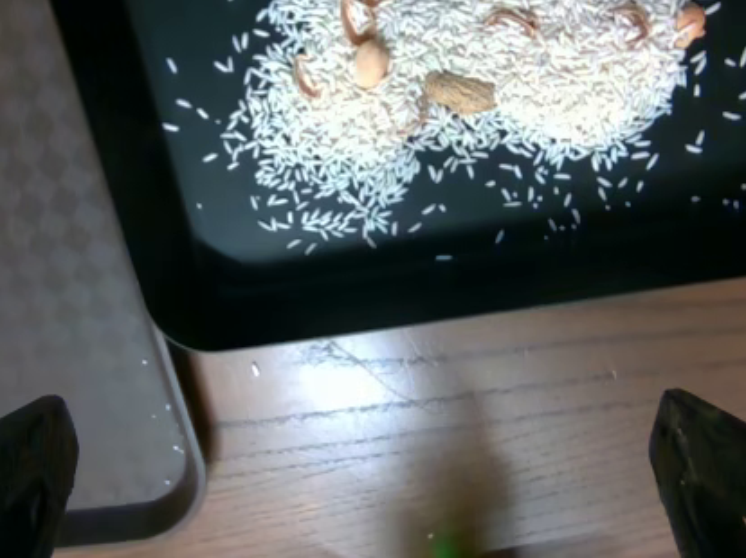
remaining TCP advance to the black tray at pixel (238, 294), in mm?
It's 158mm.
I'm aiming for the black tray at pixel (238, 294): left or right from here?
Left, that's it.
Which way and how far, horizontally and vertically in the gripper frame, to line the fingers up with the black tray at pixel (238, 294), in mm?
It's 52mm left and 66mm down in the gripper's frame.
